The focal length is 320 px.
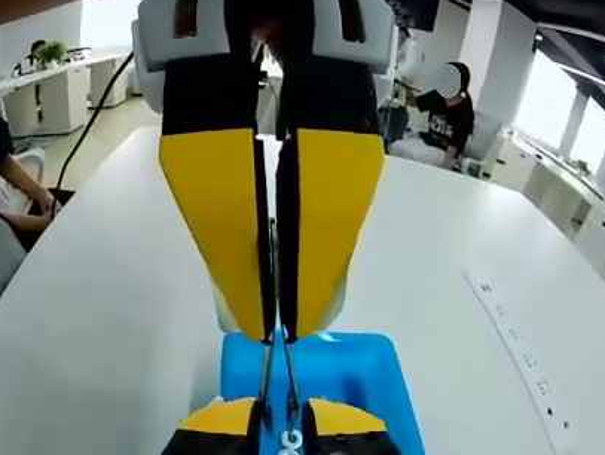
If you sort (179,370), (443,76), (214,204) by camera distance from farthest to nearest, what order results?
(443,76)
(179,370)
(214,204)

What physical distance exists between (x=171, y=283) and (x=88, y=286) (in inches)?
3.50

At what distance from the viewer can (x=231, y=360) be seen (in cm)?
18.2

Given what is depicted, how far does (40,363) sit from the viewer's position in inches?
6.81

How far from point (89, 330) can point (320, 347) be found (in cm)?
19.7

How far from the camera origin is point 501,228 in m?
0.585

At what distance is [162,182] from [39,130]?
3.415m

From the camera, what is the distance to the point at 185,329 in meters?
0.246

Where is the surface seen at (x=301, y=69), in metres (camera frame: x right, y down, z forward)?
(0.000, -0.040, 0.073)

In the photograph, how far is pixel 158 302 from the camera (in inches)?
10.36

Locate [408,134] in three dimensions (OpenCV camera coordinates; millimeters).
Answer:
(822, -735, 2290)

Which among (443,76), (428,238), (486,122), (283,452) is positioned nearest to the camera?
(283,452)

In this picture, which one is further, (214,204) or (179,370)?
(179,370)

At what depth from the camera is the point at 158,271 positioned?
29.6 centimetres

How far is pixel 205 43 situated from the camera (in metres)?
0.069

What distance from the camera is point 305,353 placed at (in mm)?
212

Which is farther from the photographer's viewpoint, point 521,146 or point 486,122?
point 521,146

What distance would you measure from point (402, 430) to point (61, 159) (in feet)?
9.229

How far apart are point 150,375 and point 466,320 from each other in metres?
0.336

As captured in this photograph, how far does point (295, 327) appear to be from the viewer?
0.070 meters

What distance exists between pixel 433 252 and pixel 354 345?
272 mm

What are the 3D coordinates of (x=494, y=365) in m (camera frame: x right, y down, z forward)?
(0.213, 0.143, 0.273)

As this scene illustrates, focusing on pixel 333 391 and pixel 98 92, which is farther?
pixel 98 92
